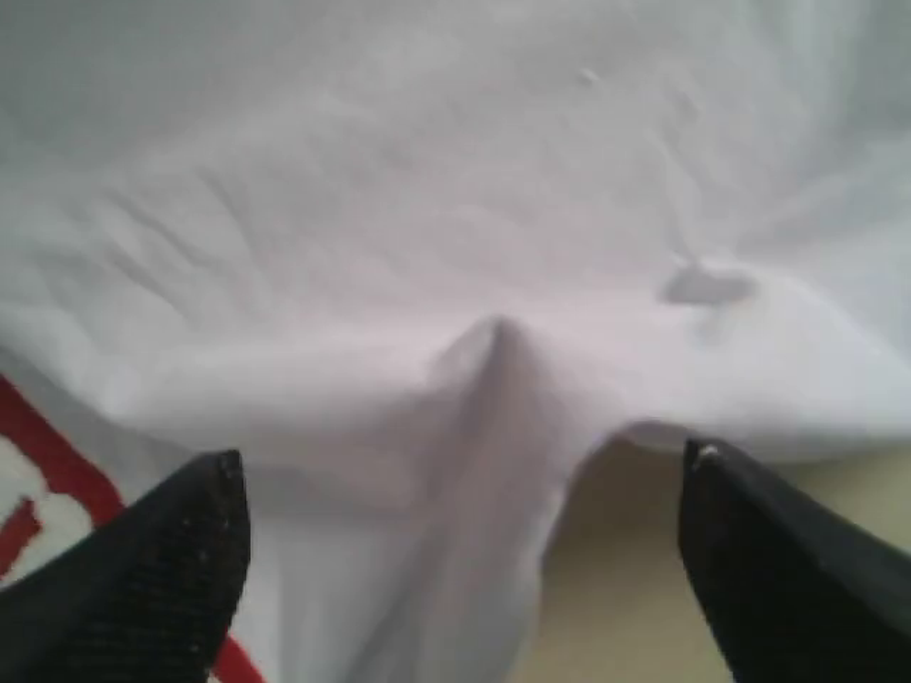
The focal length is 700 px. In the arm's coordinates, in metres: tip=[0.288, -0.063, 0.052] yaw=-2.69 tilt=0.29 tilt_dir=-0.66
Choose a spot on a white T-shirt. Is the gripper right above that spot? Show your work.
White T-shirt: at (429, 187)
Where the gripper would land: (492, 404)
Error right in the image ~ -0.019 m
Error up in the image ~ 0.058 m
Image right, in the arm's axes = (cos(yaw), sin(yaw)) = (cos(-2.69), sin(-2.69)) = (-0.900, -0.436)
Image up, in the arm's axes = (-sin(yaw), cos(yaw)) = (0.436, -0.900)
Move = error right * image right + error up * image up = -0.019 * (-0.900, -0.436) + 0.058 * (0.436, -0.900) = (0.042, -0.044) m
Target = tip + move = (0.288, -0.063) + (0.042, -0.044) = (0.330, -0.107) m
Distance to move = sqrt(0.042**2 + (-0.044)**2) = 0.061 m
Lined up (within 0.02 m)? 0.061 >= 0.02, so no
